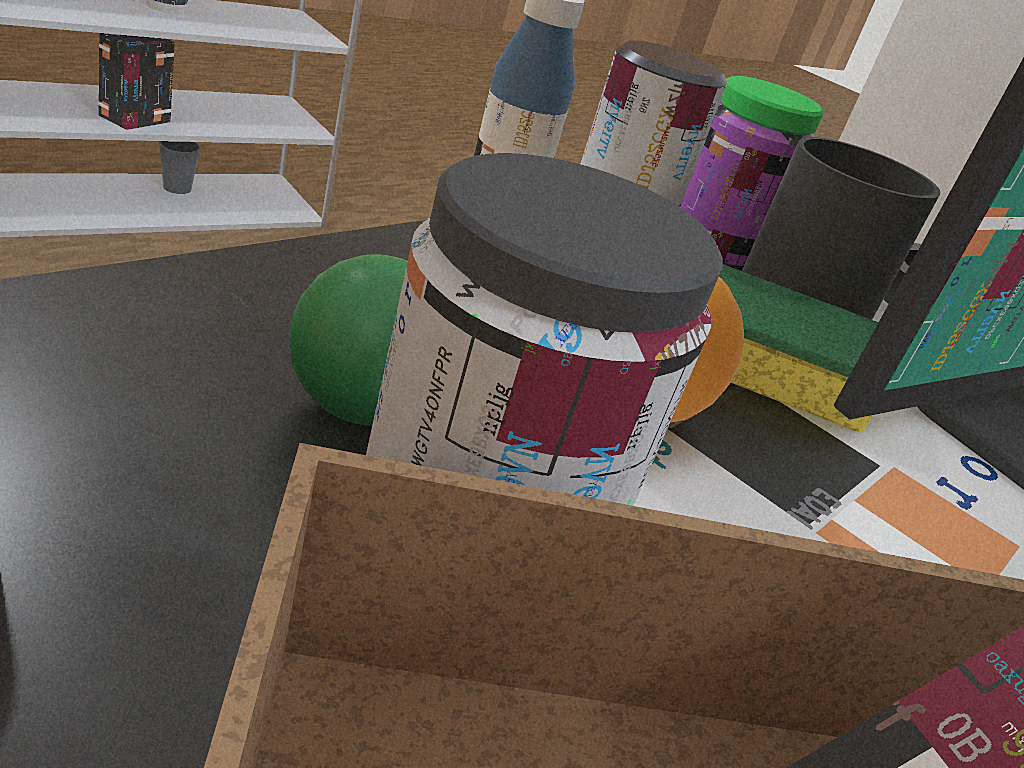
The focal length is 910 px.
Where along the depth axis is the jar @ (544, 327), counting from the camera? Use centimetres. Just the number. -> 22.4
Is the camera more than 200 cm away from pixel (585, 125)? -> yes
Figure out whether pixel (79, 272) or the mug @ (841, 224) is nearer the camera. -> pixel (79, 272)
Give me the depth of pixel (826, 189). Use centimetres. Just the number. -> 48.9
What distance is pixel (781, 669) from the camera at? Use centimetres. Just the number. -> 26.9
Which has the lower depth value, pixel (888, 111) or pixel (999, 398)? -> pixel (999, 398)
